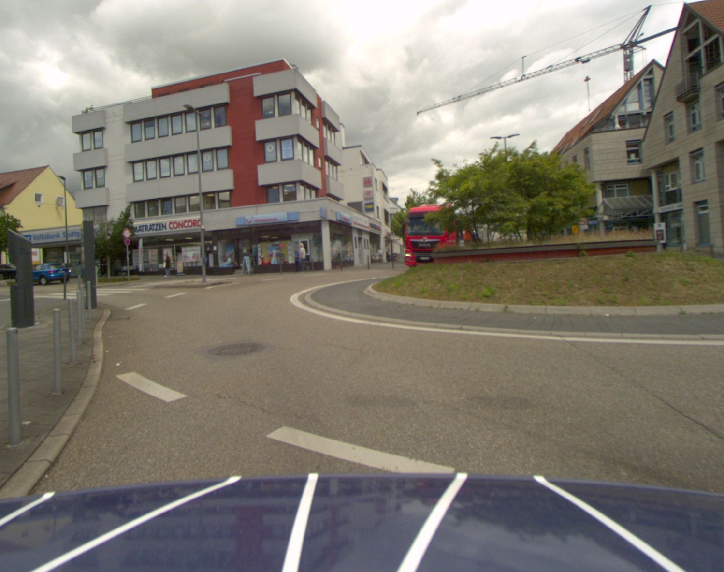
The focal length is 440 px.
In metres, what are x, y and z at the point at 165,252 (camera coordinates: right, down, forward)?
(-15.86, -2.69, 33.58)

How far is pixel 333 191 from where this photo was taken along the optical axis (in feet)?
135

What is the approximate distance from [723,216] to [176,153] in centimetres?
3890

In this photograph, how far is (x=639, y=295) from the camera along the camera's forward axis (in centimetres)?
1011

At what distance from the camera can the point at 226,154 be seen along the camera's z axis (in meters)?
35.1

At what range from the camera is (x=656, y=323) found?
8.86 m

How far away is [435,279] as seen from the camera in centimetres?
1329

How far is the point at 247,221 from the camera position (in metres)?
31.3

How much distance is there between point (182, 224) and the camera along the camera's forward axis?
32543 mm

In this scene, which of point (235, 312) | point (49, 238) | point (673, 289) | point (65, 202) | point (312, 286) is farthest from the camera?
point (65, 202)

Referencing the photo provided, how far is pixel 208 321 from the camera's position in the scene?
10.6 m

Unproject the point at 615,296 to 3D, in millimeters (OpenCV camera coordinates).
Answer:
(5339, 185, 10163)

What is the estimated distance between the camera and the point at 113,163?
37.4 metres

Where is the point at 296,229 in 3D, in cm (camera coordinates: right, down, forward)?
(-499, -416, 3172)

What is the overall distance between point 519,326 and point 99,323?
380 inches

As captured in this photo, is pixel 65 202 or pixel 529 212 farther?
pixel 65 202

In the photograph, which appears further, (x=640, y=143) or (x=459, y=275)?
(x=640, y=143)

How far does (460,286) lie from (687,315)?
461 centimetres

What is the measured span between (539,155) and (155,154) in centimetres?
3161

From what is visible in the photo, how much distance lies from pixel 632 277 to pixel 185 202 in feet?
116

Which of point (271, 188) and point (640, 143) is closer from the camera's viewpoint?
point (271, 188)

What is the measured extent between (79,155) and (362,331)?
136 feet

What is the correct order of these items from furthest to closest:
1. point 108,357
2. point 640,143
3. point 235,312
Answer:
point 640,143, point 235,312, point 108,357
